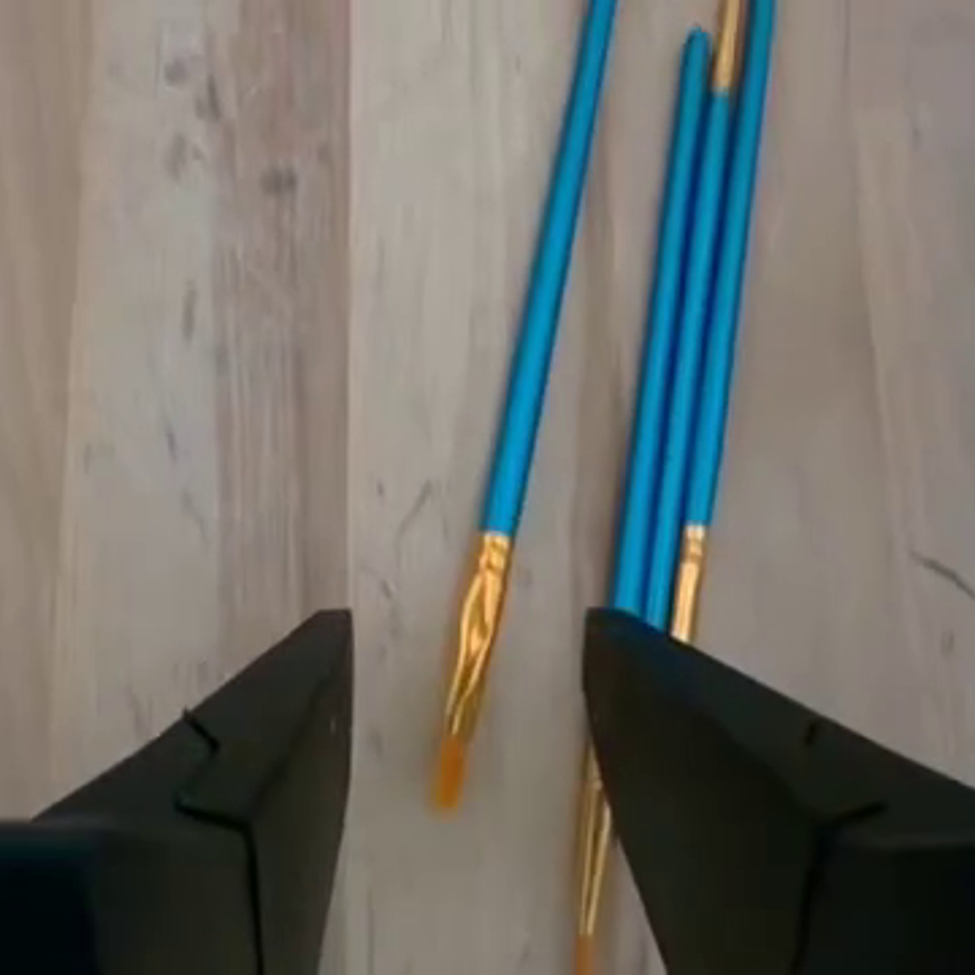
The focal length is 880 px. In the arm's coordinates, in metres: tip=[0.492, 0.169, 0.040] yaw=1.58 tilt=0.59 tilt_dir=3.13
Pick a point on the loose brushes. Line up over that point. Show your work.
Loose brushes: pixel (648, 380)
Where the gripper would land: (445, 656)
Gap right in the image ≈ 0.033 m
Gap up in the image ≈ 0.044 m
Image right, in the arm's axes = (cos(yaw), sin(yaw)) = (cos(1.58), sin(1.58)) = (-0.009, 1.000)
Image up, in the arm's axes = (-sin(yaw), cos(yaw)) = (-1.000, -0.009)
Move = gap right × image right + gap up × image up = 0.033 × (-0.009, 1.000) + 0.044 × (-1.000, -0.009) = (-0.044, 0.033) m
Goal = tip + move = (0.492, 0.169) + (-0.044, 0.033) = (0.448, 0.202) m
Distance to move = √((-0.044)² + 0.033²) = 0.055 m
Already lined up (within 0.02 m)? 0.055 ≥ 0.02, so no
